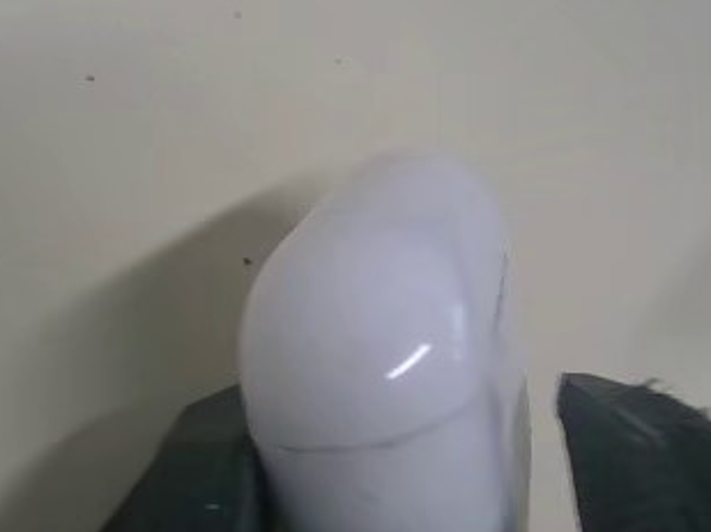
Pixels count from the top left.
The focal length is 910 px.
camera to point (21, 137) distance pls
Options: 5.3 centimetres | 9.6 centimetres
-> 9.6 centimetres
Is distance camera to point (14, 344) smaller than 6 centimetres?
Options: Yes | No
-> No
How much distance separates the camera from point (297, 233)?
Options: 4.7 centimetres | 7.8 centimetres
-> 7.8 centimetres
Guess how far point (580, 447) is from the lens.
Options: 3.7 centimetres | 8.1 centimetres
-> 8.1 centimetres
